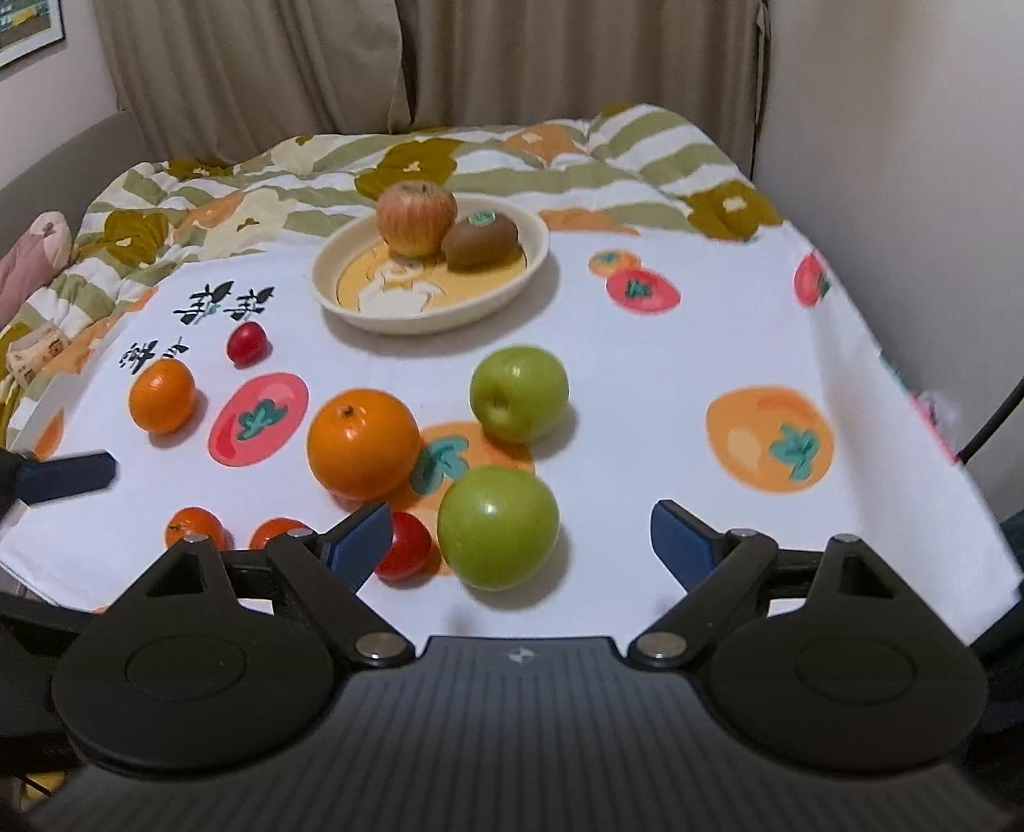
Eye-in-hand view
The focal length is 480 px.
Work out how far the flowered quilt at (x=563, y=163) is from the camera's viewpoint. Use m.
roughly 0.890 meters
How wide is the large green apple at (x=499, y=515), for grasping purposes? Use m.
roughly 0.053 meters
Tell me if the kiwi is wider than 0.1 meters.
nope
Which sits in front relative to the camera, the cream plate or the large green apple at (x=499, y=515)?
the large green apple
